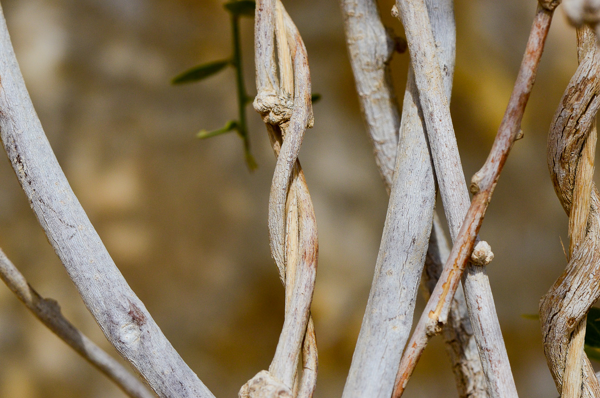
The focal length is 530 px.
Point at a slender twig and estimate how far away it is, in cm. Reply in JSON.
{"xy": [240, 92], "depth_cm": 14.7}
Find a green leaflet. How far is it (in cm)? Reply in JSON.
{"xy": [201, 71], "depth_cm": 14.3}
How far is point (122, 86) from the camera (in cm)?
18.0
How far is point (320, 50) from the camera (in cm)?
17.0
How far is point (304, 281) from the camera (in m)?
0.08
